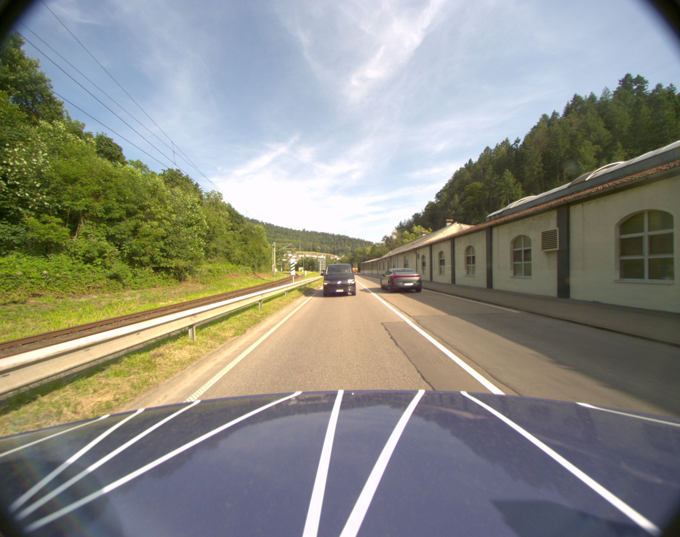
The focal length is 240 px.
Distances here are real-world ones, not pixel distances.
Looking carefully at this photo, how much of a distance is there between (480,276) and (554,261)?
5637 mm

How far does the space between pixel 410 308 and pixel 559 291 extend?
620 cm

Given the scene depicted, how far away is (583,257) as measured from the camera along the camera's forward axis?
903 centimetres

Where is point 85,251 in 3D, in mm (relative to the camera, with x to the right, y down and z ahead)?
(-16961, -1306, 15825)

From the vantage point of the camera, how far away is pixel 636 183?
792cm

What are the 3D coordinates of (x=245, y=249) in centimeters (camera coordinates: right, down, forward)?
(-2220, -494, 5509)

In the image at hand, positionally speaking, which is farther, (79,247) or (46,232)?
(79,247)

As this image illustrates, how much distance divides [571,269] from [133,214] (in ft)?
100

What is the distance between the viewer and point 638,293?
7.35 m

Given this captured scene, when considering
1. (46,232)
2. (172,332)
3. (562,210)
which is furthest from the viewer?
(46,232)

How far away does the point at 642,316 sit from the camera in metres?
7.07

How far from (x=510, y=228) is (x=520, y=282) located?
298cm

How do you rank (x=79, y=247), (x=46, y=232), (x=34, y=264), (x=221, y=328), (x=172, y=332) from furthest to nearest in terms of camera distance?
(x=79, y=247) → (x=46, y=232) → (x=34, y=264) → (x=221, y=328) → (x=172, y=332)

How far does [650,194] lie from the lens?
7053 millimetres

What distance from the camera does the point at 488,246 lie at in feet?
48.0

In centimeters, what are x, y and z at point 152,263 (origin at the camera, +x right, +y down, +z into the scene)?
(-1758, -66, 2219)

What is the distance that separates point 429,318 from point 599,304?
6.29 metres

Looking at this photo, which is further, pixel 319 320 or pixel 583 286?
pixel 583 286

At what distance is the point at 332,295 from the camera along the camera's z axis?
13428 mm

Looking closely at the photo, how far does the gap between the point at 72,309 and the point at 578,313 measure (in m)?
21.9

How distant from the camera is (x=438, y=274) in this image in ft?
75.3

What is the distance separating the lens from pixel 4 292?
11.2 m

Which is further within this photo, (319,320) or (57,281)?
(57,281)
